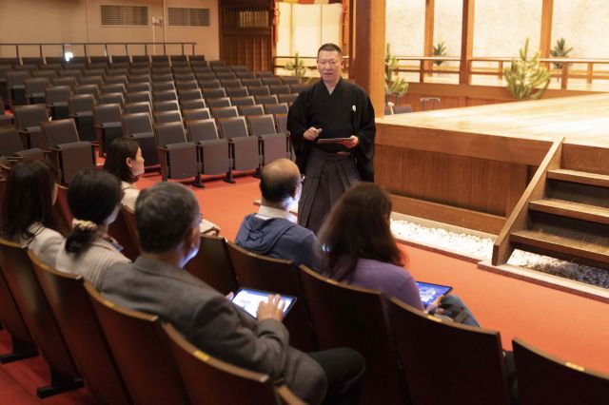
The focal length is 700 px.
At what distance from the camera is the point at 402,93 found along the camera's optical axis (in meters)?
12.2

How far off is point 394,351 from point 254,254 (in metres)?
0.67

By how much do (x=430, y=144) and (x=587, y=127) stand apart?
1385 mm

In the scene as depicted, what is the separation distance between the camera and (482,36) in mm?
15195

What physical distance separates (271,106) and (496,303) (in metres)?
5.47

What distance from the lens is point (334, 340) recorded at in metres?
2.34

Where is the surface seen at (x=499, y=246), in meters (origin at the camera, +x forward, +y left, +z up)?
(4.43, -1.22, -0.28)

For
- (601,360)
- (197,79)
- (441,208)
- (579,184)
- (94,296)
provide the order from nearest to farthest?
(94,296) → (601,360) → (579,184) → (441,208) → (197,79)

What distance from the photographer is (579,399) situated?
166cm

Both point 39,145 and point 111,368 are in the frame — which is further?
point 39,145

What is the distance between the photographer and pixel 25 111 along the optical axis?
734 centimetres

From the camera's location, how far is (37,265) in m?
2.21

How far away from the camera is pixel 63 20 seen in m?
15.8

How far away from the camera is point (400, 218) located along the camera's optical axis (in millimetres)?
5793

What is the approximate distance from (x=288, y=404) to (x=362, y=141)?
3032mm

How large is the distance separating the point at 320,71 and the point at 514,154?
5.42 ft

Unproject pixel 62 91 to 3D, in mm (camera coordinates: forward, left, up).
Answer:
(9367, 3219, 1474)

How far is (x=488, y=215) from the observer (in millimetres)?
5258

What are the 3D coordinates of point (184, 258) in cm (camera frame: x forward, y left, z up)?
(185, 32, -15)

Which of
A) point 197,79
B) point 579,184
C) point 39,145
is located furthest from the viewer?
point 197,79

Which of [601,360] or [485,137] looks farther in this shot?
[485,137]

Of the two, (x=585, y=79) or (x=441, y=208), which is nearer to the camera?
(x=441, y=208)

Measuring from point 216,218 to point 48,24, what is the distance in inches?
464
